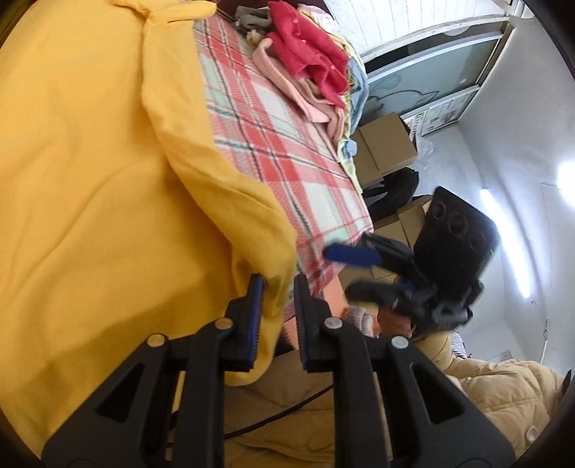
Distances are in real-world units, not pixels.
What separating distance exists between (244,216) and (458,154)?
2.655 metres

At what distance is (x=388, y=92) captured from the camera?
101.5 centimetres

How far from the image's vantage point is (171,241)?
0.390 ft

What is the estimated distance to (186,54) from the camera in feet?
0.527

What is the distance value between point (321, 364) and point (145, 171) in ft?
0.425

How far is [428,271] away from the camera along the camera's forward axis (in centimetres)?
15.7

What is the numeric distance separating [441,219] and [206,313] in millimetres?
193

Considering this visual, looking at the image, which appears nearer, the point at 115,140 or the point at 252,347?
the point at 252,347

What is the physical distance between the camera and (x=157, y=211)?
0.378 feet

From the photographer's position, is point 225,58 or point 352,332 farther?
point 225,58

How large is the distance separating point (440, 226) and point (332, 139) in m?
0.508

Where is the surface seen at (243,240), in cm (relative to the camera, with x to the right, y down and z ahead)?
(-2.2, 0.7, 12.9)

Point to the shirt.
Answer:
[90, 180]

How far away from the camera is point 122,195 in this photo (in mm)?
93

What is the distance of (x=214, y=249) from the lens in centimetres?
14.1

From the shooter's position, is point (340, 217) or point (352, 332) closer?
point (352, 332)

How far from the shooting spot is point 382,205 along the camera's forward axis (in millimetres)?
1612

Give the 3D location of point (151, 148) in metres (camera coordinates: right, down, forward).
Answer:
(-0.081, -0.050, 0.115)
